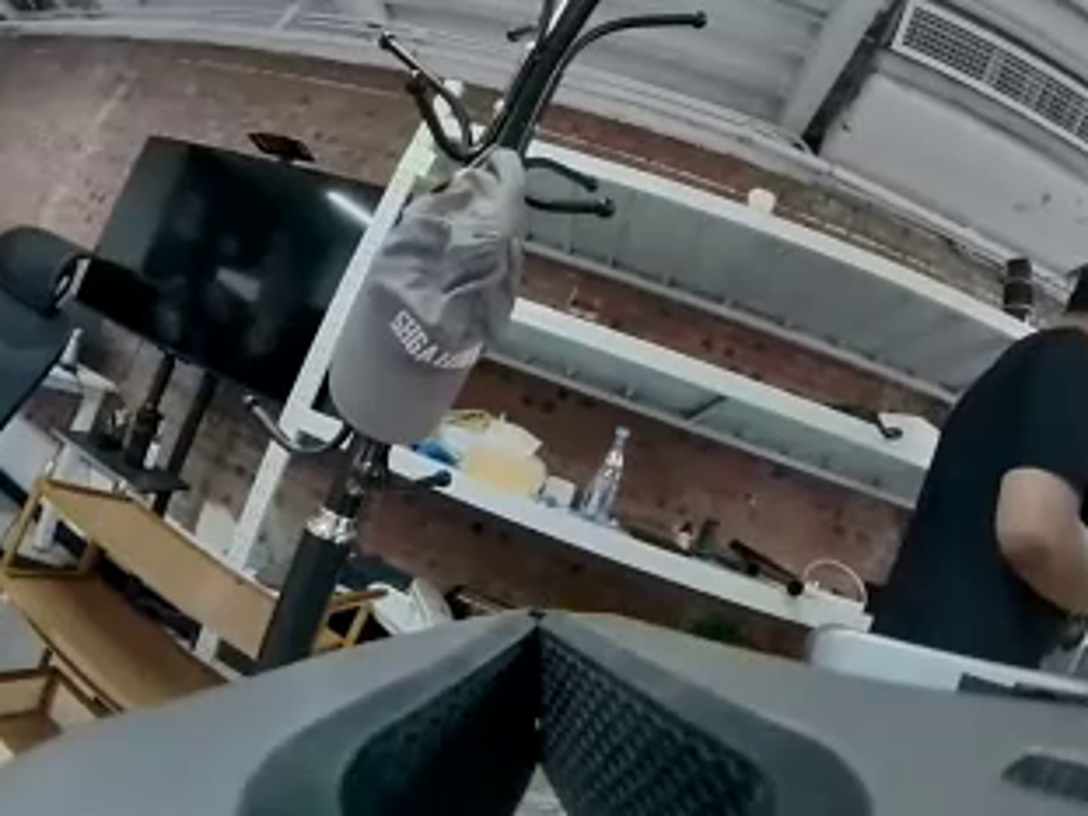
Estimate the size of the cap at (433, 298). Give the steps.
True size ≈ 26.5 cm
Edges: (355, 424), (518, 163)
Apparent size = √((518 - 355)² + (424 - 163)²) = 308 px
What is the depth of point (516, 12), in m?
2.04
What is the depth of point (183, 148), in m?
1.64
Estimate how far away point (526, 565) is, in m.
1.66
